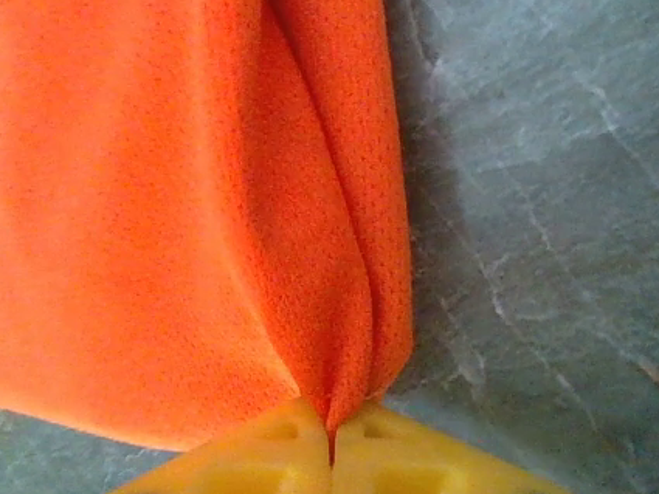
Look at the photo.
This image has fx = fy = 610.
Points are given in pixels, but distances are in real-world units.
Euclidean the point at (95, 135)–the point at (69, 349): 5 cm.
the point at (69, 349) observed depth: 14 cm.
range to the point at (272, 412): 9 cm.
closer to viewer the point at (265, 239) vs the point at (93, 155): The point at (265, 239).
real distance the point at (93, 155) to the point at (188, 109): 3 cm.
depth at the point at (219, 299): 11 cm.
